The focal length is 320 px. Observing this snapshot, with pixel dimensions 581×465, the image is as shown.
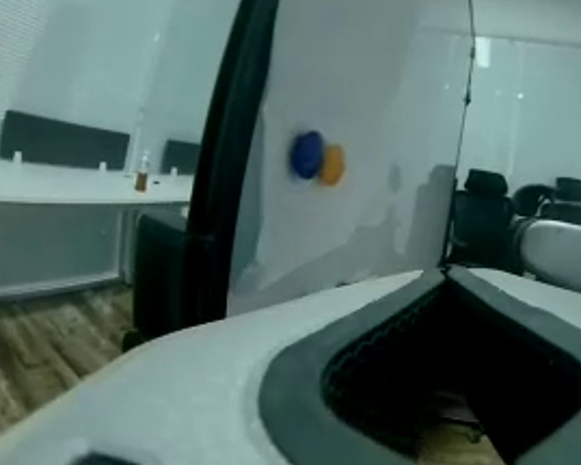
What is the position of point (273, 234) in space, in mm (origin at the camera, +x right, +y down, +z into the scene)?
(-10, 1, 197)

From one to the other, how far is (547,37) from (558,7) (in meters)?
0.32

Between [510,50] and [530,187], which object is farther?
[510,50]

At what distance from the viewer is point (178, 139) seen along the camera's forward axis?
2.58m

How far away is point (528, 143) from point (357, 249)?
2.44 meters

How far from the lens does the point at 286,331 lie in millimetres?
91

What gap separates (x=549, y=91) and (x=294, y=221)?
2.70 meters

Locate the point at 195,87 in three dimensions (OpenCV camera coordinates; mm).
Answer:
(-796, -1050, 2513)

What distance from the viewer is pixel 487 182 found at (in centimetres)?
207.9

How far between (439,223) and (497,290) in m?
0.97

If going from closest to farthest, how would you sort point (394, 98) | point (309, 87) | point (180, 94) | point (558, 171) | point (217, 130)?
point (217, 130) < point (309, 87) < point (394, 98) < point (558, 171) < point (180, 94)

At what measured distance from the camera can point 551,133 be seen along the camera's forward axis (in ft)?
6.12

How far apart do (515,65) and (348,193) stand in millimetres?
2637

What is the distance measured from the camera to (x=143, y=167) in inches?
97.17

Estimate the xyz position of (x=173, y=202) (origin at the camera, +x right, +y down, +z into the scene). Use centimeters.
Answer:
(-82.4, -18.2, 249.0)

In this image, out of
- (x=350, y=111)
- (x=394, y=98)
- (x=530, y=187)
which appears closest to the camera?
(x=350, y=111)

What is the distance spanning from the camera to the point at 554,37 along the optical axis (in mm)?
1674

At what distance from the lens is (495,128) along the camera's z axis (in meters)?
2.10

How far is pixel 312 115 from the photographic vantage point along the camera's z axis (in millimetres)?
197

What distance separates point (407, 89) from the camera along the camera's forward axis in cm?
35.2

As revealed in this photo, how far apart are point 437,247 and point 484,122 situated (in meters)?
1.74

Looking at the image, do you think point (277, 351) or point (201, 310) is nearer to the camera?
point (277, 351)
